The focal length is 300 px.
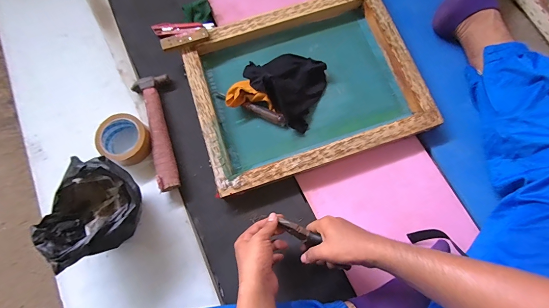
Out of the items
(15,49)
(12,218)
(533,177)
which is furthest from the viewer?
(15,49)

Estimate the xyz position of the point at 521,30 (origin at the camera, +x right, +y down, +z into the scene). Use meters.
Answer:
(0.603, -0.303, 0.736)

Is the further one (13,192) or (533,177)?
(13,192)

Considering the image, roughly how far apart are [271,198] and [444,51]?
51.1cm

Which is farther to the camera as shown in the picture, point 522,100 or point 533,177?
point 522,100

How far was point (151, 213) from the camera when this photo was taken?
1.973 feet

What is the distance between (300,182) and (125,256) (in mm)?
373

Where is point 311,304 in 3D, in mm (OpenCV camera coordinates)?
(64, 259, 517)

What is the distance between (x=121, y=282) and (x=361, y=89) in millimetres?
637

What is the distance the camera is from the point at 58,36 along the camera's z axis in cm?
70.6

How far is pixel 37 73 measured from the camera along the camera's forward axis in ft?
2.219

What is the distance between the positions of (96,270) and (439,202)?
2.221 feet

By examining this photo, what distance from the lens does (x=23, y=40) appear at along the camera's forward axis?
0.694m

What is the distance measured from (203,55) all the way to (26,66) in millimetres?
399

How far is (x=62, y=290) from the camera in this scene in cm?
56.6

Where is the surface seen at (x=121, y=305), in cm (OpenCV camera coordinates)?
(-28.9, 28.5, 56.7)

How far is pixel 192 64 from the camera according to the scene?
65.5cm

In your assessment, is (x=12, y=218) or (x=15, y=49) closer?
(x=12, y=218)

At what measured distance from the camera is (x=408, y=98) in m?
0.645

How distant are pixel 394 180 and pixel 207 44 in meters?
0.496

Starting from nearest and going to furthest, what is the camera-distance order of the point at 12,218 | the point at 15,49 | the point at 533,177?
the point at 533,177, the point at 12,218, the point at 15,49

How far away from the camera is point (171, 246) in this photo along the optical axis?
1.954 ft

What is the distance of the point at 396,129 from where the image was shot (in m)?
0.606
